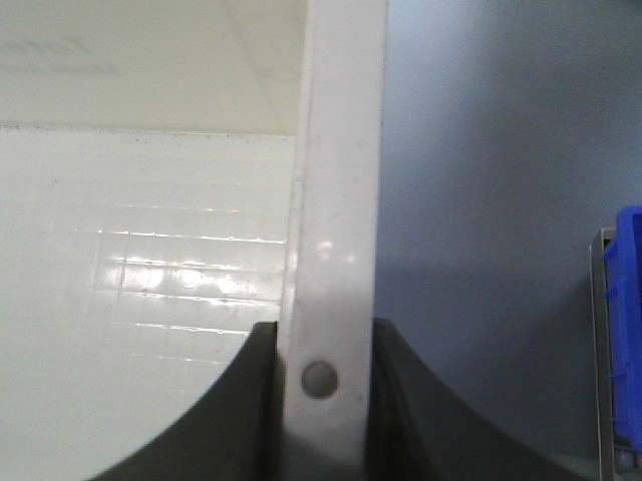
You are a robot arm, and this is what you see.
> How far into the scene is the spot at column 177, row 196, counting from the camera?
1: 458 millimeters 2: 318 millimeters 3: 221 millimeters
2
> Looking at this photo, is the spot at column 31, row 129 or the spot at column 237, row 115 farther from where the picture was taken?
1: the spot at column 237, row 115 2: the spot at column 31, row 129
2
> Give an estimate of the distance between the spot at column 272, row 245 and the spot at column 244, row 164.
1: 114 millimeters 2: 55 millimeters 3: 26 millimeters
2
> Can you tell how far the spot at column 244, row 164 is from the camera?
1: 315 millimeters 2: 91 millimeters 3: 49 millimeters 4: 170 millimeters
1
